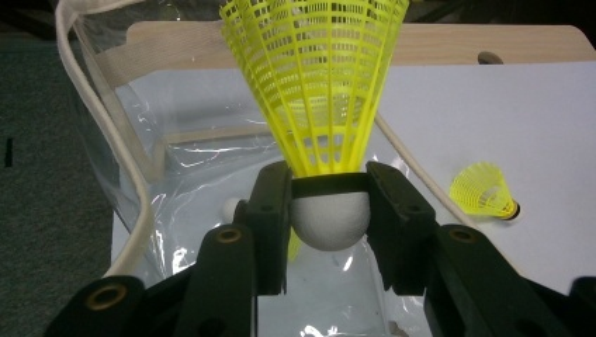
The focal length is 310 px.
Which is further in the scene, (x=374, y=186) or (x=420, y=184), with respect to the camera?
(x=420, y=184)

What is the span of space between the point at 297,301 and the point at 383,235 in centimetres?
23.1

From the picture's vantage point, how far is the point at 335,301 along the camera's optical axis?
0.960 ft

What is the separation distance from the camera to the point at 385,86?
410 mm

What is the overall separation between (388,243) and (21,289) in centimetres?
115.6

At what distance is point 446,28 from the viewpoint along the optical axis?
20.30 inches

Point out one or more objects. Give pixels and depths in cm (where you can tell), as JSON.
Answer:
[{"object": "clear bag", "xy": [196, 174]}, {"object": "yellow shuttlecock", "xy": [316, 90], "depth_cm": 8.8}]

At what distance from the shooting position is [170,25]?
24.4 centimetres

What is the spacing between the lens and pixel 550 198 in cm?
39.0

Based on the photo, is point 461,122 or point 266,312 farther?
point 461,122

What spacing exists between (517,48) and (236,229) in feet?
2.138

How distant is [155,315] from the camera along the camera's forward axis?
2.46 inches

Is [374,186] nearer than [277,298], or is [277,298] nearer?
[374,186]

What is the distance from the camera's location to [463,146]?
39.5cm

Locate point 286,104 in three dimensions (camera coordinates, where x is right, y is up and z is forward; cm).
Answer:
(-0.3, 1.9, 9.1)

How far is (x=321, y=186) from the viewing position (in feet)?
0.304

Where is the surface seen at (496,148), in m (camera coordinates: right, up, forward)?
(0.268, 0.027, 0.406)

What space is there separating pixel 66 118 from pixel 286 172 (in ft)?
4.152
